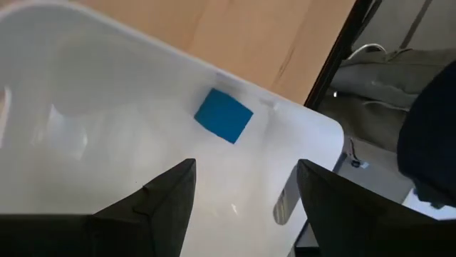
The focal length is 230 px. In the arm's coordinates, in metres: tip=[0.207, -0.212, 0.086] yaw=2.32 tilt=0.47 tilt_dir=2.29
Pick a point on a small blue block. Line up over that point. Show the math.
Small blue block: pixel (224, 116)
Spot straight below the gripper: (188, 116)
Offset right in the picture ~ 0.022 m
Offset up in the picture ~ 0.003 m
Picture right, in the arm's axes = (cos(yaw), sin(yaw)) = (cos(2.32), sin(2.32)) = (-0.681, 0.732)
Picture up, in the arm's axes = (-sin(yaw), cos(yaw)) = (-0.732, -0.681)
Move = offset right * picture right + offset up * picture up = 0.022 * (-0.681, 0.732) + 0.003 * (-0.732, -0.681) = (-0.017, 0.014) m
Goal = tip + move = (0.207, -0.212) + (-0.017, 0.014) = (0.190, -0.198) m
Length of the move = sqrt((-0.017)**2 + 0.014**2) = 0.022 m
Lined up already (within 0.02 m)? 0.022 >= 0.02, so no
